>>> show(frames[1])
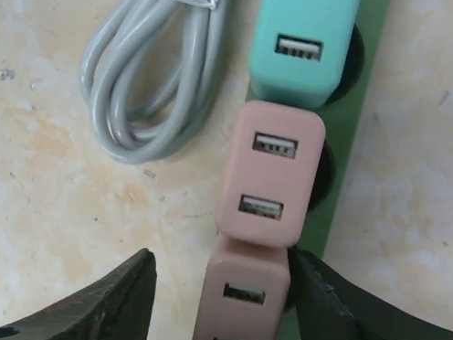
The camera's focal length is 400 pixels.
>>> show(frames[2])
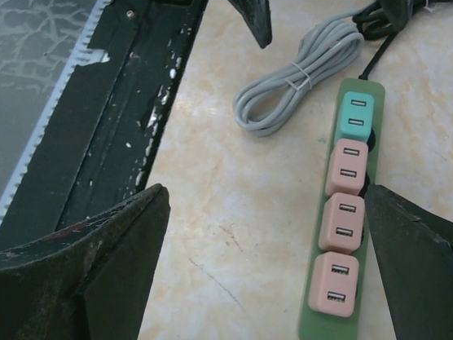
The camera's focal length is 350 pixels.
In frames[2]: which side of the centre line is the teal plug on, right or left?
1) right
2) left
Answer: 1
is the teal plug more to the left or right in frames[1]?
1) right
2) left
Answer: 1
